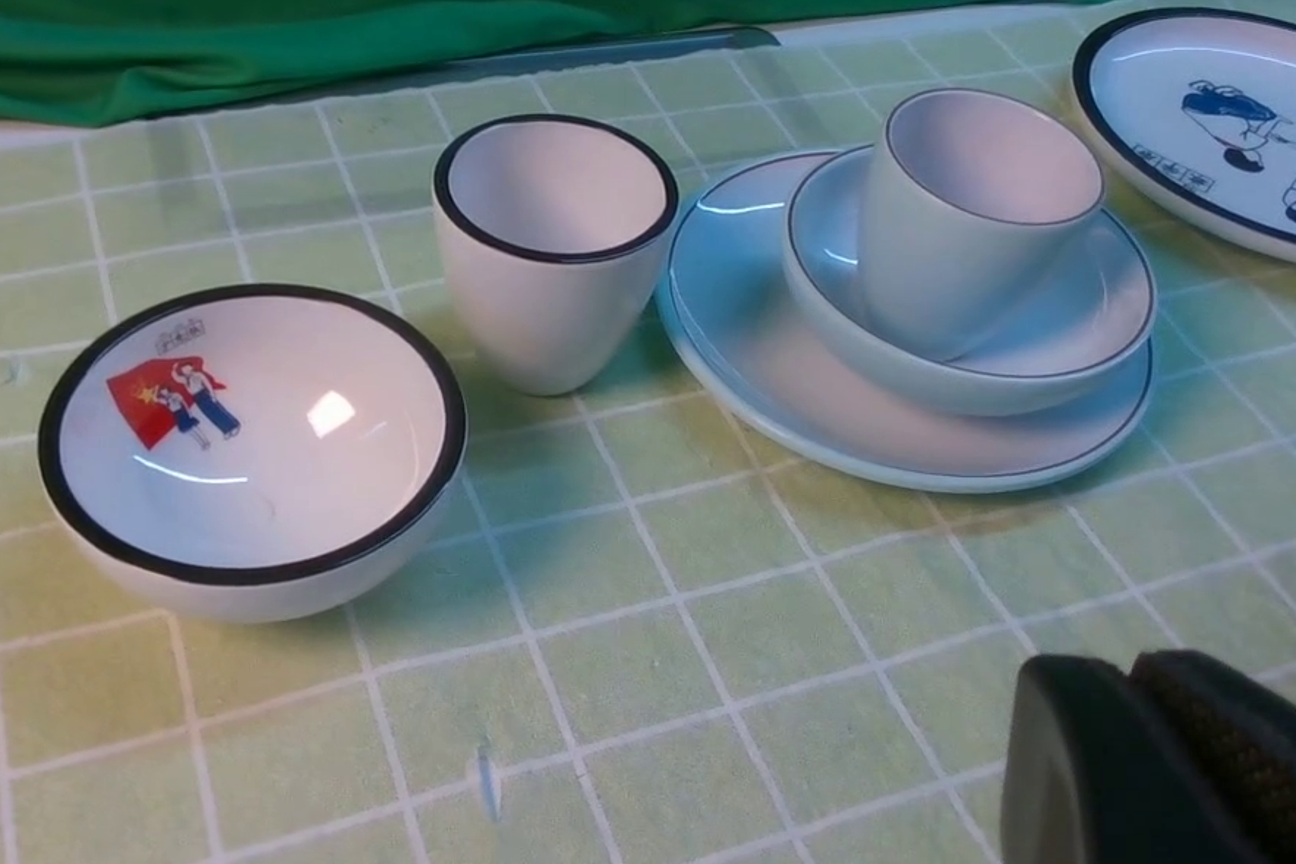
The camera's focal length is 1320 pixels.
**Question:** How wide do my fingers need to spread to hold the cup seen at (x=555, y=191) in millimetres?
**Answer:** 68

**Question:** Find the distance between the bowl seen at (x=255, y=418) and the cup seen at (x=555, y=191). (Unit: millimetres)
**Answer:** 123

**Question:** Estimate the distance from the camera to the cup seen at (x=555, y=191). (Unit: millimetres)
**Answer:** 441

**Question:** How much distance separates the camera from the bowl seen at (x=255, y=418) in millimetres?
**Answer:** 411

**Question:** teleop here, will the bowl seen at (x=255, y=418) fit between the pads at 190mm open?
**Answer:** Yep

